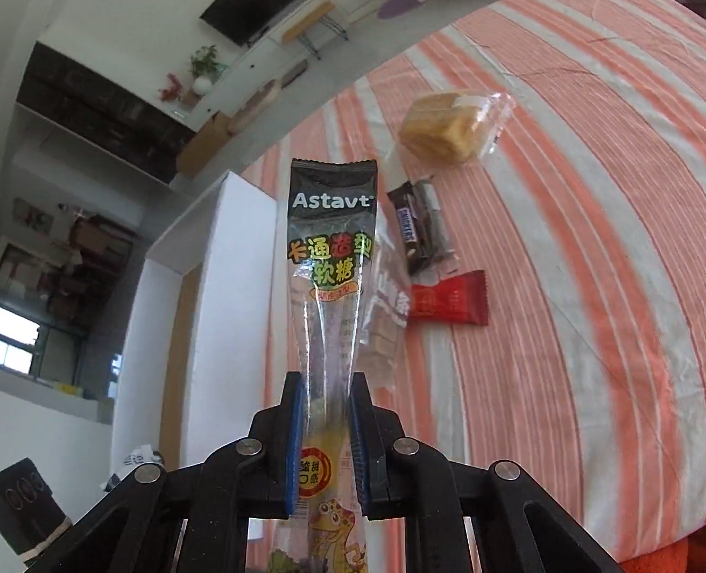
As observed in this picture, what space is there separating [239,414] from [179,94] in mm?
3238

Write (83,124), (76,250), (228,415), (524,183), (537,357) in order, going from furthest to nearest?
1. (76,250)
2. (83,124)
3. (228,415)
4. (524,183)
5. (537,357)

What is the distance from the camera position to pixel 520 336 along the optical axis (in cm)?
23.1

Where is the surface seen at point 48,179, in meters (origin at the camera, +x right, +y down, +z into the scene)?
(-3.802, -1.424, 2.706)

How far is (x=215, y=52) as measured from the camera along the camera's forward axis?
2183 mm

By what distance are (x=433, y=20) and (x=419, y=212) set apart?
1865mm

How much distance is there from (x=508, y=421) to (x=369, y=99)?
0.493m

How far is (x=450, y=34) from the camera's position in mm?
426

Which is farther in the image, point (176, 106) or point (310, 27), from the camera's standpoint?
point (176, 106)

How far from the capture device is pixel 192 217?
1.656 feet

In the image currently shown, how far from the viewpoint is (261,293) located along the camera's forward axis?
45.1 centimetres

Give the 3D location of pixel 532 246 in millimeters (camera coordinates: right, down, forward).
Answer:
(152, -34, 249)

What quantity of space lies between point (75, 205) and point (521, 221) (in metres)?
4.903

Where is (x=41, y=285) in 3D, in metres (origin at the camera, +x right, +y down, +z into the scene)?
(-4.423, -0.052, 3.182)

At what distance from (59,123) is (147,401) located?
3.672 meters

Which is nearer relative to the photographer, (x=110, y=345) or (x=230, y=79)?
(x=230, y=79)

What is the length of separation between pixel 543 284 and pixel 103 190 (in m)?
4.904

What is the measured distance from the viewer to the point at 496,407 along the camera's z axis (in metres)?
0.221

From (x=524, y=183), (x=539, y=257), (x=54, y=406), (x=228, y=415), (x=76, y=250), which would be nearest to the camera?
(x=539, y=257)

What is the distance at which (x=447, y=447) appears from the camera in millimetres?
230

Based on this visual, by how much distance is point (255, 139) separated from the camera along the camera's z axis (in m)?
2.159

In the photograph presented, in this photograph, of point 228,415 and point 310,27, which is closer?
point 228,415

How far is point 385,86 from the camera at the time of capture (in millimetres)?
470
